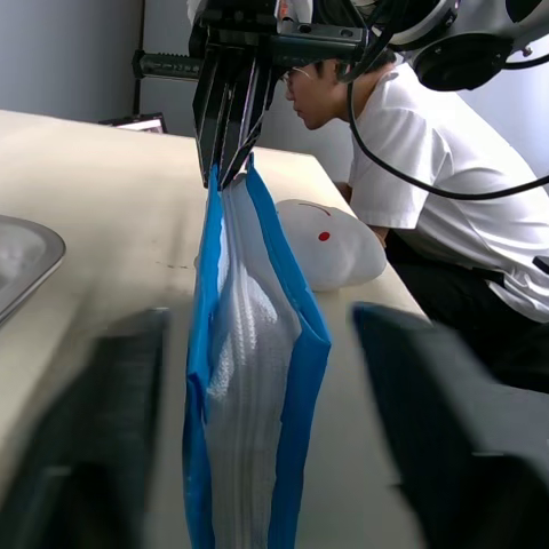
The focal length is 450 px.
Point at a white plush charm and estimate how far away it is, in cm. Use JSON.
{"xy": [337, 252], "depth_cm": 26.2}
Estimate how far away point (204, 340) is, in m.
0.096
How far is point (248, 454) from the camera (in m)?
0.089
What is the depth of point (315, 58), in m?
0.212
